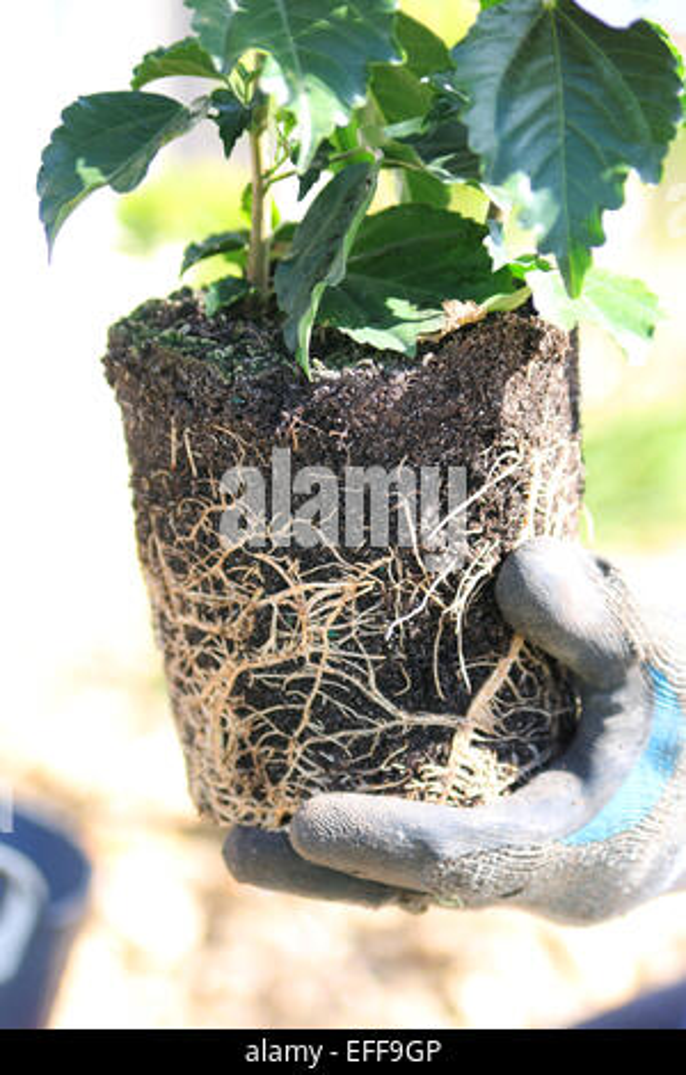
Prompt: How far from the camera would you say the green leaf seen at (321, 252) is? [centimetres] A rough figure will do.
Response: 50 centimetres, roughly.

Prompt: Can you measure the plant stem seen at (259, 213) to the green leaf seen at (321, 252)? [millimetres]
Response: I'd say 45 millimetres.

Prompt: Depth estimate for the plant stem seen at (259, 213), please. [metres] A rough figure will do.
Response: Somewhere near 0.53 metres.

